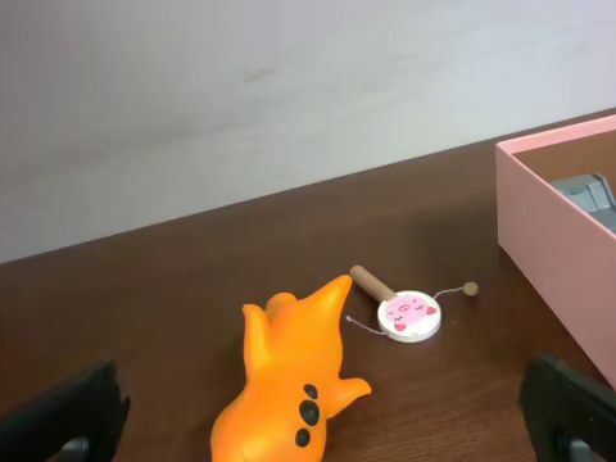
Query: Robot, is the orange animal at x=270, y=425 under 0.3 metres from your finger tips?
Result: Yes
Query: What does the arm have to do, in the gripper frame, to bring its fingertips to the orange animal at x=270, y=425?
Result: Left by 0.029 metres, down by 0.109 metres, forward by 0.076 metres
